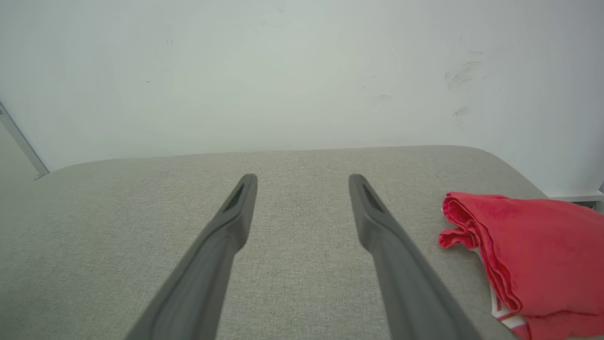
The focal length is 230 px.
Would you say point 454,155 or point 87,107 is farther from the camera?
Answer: point 87,107
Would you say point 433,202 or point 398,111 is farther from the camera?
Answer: point 398,111
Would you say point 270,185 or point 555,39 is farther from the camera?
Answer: point 555,39
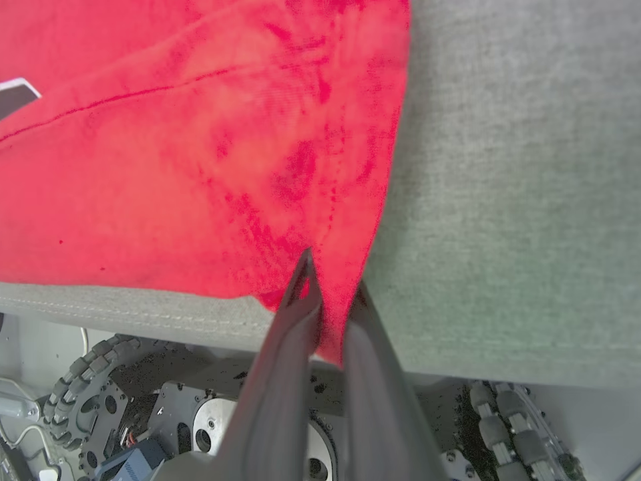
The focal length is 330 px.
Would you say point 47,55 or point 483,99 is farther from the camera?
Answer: point 47,55
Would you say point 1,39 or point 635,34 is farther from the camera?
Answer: point 1,39
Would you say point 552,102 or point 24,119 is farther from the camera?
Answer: point 24,119
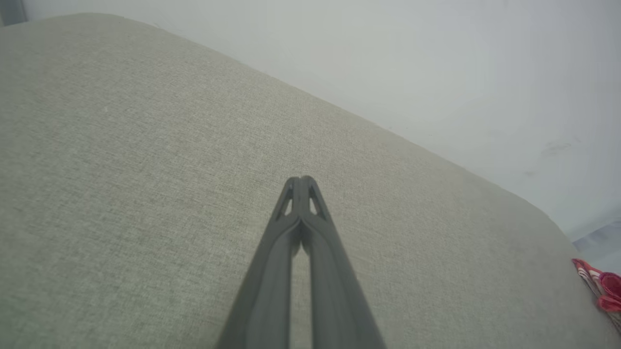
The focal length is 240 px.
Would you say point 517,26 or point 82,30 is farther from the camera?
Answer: point 517,26
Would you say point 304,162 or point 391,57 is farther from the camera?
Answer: point 391,57
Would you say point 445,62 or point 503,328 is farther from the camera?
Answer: point 445,62
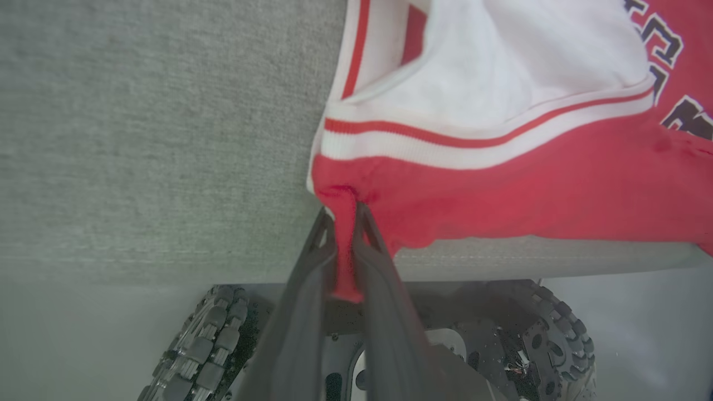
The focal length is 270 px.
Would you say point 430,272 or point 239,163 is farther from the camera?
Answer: point 430,272
